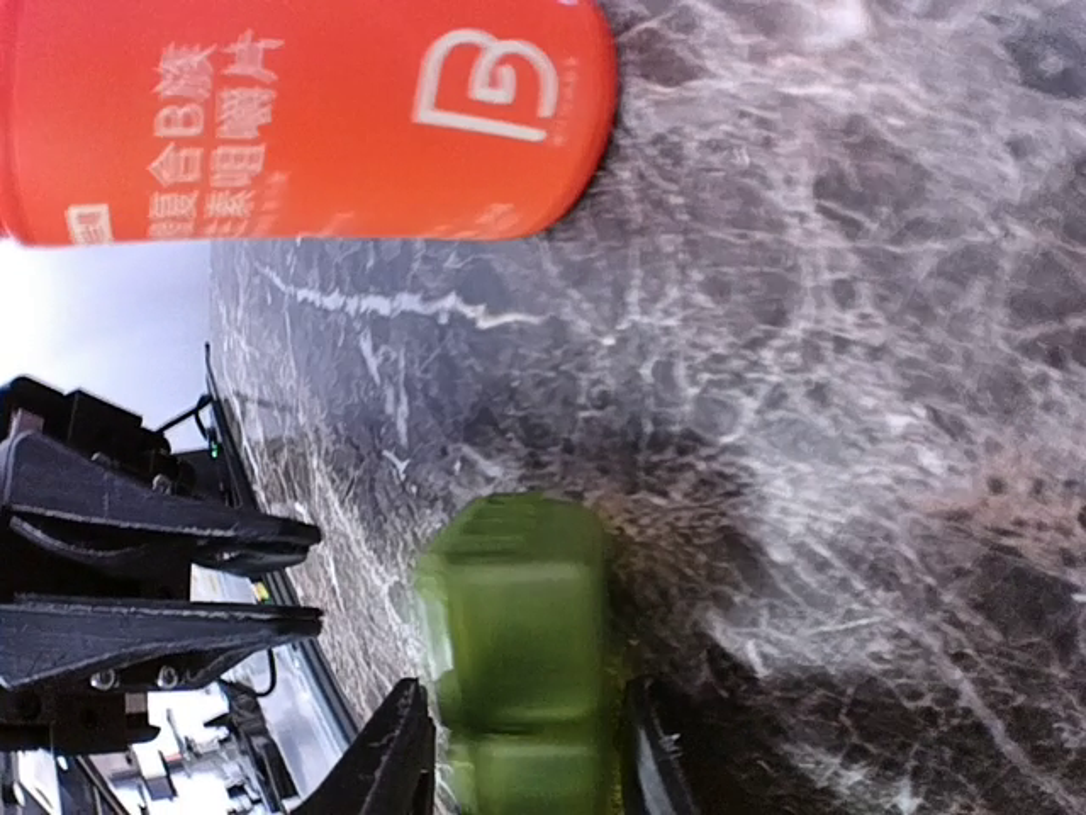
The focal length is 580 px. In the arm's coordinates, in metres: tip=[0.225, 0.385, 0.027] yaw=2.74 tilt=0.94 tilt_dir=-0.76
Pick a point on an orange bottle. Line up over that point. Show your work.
Orange bottle: pixel (163, 119)
Going straight down, the gripper lands at: (600, 669)
Gap right in the picture ≈ 0.000 m
Gap up in the picture ≈ 0.090 m
Picture right, in the arm's axes = (cos(yaw), sin(yaw)) = (cos(2.74), sin(2.74)) = (-0.920, 0.391)
Picture up, in the arm's axes = (-sin(yaw), cos(yaw)) = (-0.391, -0.920)
Move = gap right · picture right + gap up · picture up = 0.000 · (-0.920, 0.391) + 0.090 · (-0.391, -0.920) = (-0.035, -0.083) m
New position = tip + move = (0.225, 0.385) + (-0.035, -0.083) = (0.190, 0.302) m
Distance to move = √((-0.035)² + (-0.083)²) = 0.090 m
Lined up to begin with (within 0.02 m)? 0.090 ≥ 0.02, so no
